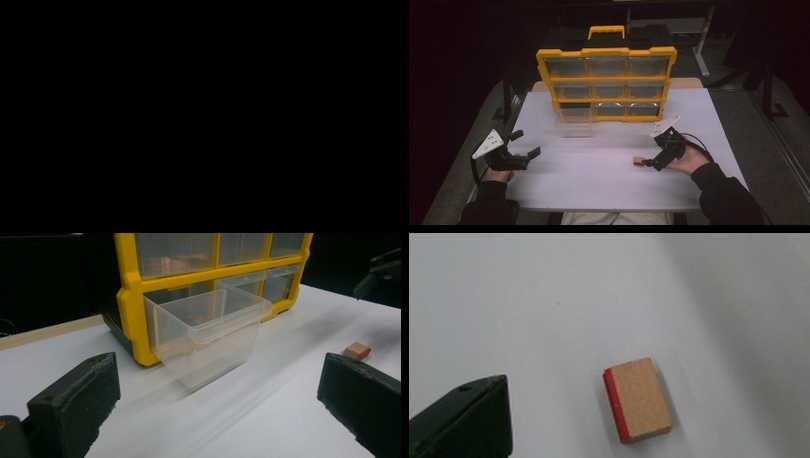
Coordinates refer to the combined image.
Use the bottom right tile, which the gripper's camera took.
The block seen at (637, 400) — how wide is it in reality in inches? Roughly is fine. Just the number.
1

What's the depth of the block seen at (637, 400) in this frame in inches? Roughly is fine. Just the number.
6

